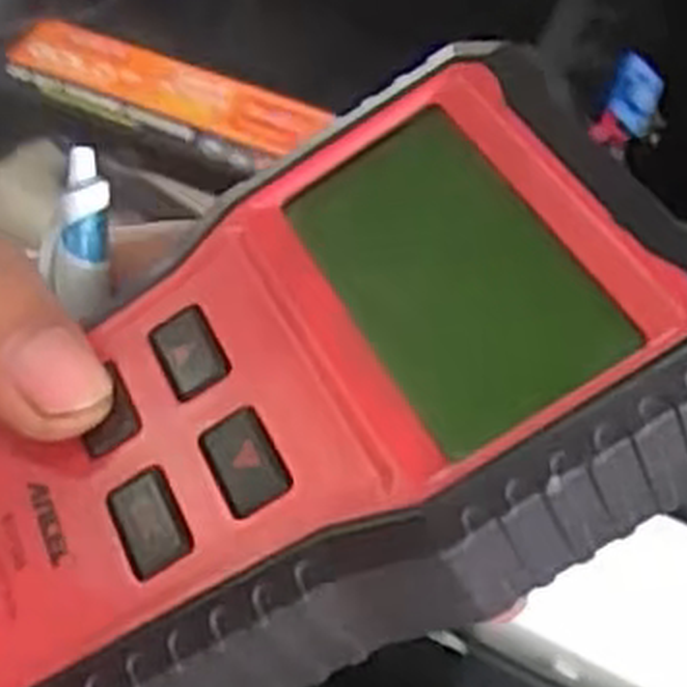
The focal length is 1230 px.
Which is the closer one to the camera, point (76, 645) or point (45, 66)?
point (76, 645)

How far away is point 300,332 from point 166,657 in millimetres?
54

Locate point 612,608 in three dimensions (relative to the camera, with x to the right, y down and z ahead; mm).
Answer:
(108, 108, 529)

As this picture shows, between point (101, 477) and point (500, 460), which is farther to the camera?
point (101, 477)

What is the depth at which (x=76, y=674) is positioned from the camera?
0.588 feet

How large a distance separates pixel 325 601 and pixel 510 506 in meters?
0.03

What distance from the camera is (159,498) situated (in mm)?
192

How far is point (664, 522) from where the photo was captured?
0.54 meters

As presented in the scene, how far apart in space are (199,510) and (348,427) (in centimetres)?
2.6

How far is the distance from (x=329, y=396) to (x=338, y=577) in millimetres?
28

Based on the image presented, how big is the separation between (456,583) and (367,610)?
0.01 meters

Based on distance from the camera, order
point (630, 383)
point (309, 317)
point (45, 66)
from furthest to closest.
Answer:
point (45, 66) > point (309, 317) > point (630, 383)

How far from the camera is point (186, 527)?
188 millimetres

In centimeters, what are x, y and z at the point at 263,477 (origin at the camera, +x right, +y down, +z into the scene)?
(-1.2, 2.0, 18.8)

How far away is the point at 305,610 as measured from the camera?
0.18 meters

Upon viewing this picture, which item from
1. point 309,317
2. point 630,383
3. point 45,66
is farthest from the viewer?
point 45,66

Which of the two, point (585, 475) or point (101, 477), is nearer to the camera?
point (585, 475)

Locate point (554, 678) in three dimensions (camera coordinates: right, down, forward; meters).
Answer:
(0.084, 0.135, 0.521)

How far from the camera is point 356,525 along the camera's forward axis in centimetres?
17.8

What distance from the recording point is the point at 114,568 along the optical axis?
0.19 metres

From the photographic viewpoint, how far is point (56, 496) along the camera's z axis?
199 mm

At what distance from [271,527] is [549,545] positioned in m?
0.04

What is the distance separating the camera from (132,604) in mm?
183
